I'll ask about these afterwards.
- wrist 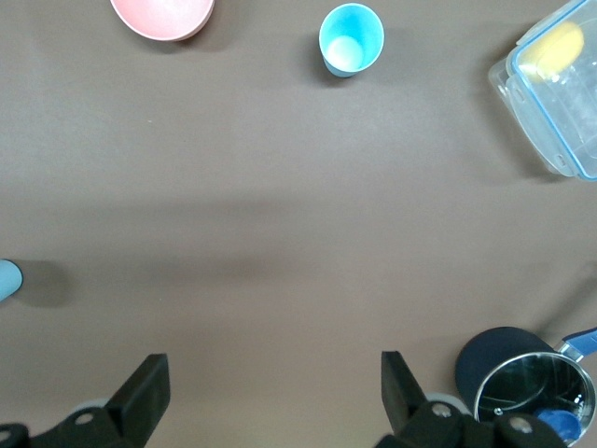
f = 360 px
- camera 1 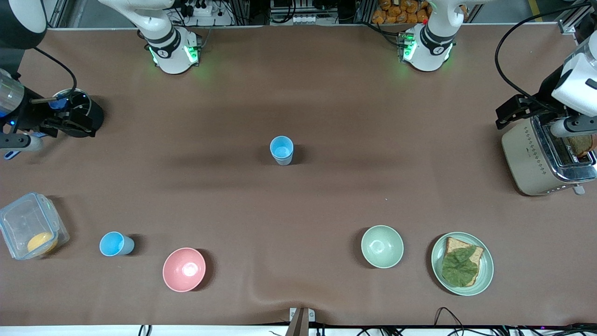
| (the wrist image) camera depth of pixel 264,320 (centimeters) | 58.6 |
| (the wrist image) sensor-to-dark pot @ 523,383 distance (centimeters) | 56.2 |
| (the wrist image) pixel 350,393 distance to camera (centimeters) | 61.0 |
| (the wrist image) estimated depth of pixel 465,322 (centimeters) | 58.3 |
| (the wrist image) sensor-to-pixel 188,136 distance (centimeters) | 53.3 |
